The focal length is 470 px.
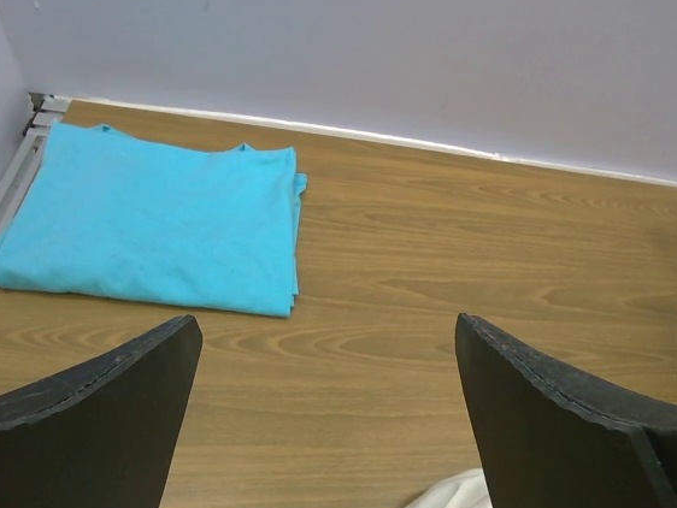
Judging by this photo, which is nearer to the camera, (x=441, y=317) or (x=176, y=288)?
(x=176, y=288)

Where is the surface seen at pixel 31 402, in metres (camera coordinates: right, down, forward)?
(-0.053, 0.026, 0.080)

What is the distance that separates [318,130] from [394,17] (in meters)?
0.164

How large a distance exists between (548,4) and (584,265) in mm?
303

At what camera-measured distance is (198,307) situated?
42.0cm

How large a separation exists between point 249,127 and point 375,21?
0.196 meters

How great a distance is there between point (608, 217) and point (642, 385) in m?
0.257

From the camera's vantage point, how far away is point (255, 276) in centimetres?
43.6

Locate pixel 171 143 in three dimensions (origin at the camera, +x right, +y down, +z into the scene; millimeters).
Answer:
(-195, -128, 556)

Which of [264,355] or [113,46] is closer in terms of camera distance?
[264,355]

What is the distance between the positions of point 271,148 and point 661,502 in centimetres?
56.5

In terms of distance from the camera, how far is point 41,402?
0.264 ft

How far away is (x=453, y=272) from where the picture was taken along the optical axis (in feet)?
1.692

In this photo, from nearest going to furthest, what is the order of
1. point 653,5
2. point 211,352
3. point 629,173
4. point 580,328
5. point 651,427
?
point 651,427, point 211,352, point 580,328, point 653,5, point 629,173

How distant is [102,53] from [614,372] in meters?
0.663

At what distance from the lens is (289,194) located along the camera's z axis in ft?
1.640

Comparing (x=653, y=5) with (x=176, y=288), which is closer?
(x=176, y=288)

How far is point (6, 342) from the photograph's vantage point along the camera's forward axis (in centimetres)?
37.1

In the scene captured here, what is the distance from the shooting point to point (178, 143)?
0.558 metres

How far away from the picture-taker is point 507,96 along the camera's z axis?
2.029 ft

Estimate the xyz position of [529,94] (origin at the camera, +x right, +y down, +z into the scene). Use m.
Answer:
(0.249, -0.208, 0.617)

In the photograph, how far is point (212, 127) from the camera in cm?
59.0

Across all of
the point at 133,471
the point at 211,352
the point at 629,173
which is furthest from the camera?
the point at 629,173
